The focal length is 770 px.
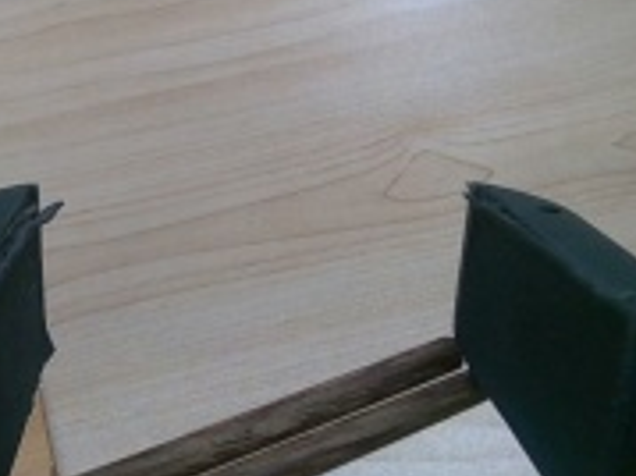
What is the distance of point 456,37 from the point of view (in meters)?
0.246

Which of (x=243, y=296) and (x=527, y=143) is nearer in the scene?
(x=243, y=296)

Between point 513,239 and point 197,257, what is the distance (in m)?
0.112

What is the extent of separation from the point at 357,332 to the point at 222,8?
115 millimetres

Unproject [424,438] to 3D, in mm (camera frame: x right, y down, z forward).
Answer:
(22, 44, 178)

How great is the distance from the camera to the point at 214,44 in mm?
232

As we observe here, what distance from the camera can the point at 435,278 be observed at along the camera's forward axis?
0.655ft

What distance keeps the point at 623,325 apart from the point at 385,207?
13.2 centimetres

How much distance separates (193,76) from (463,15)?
8.9cm

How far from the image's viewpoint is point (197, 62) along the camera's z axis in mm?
228

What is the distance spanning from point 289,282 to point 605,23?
0.139 metres

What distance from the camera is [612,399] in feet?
0.260

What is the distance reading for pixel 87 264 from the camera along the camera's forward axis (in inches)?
7.38

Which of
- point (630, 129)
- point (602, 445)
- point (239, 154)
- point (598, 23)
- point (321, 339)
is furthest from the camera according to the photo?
point (598, 23)

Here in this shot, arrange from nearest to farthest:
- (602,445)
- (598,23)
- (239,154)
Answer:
(602,445) → (239,154) → (598,23)

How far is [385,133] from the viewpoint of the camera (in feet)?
0.729

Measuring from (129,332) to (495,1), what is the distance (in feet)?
0.523

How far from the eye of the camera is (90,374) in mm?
173

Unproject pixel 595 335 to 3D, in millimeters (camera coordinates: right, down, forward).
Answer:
(26, 9, 81)

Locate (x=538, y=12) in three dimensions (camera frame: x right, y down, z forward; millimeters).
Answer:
(68, -72, 256)

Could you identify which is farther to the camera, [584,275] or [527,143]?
[527,143]

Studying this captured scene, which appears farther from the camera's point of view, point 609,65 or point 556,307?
point 609,65

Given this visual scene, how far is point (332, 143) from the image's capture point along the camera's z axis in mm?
218
